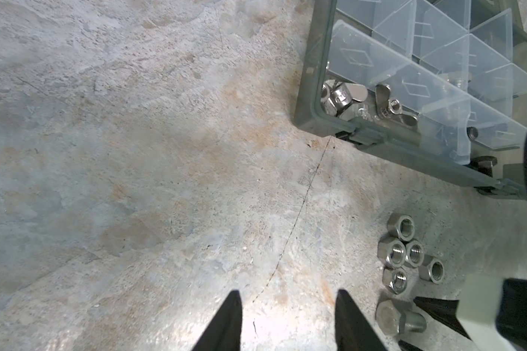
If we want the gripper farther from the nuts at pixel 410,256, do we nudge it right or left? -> left
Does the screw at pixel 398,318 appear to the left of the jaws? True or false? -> false
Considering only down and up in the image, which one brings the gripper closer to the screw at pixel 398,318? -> down
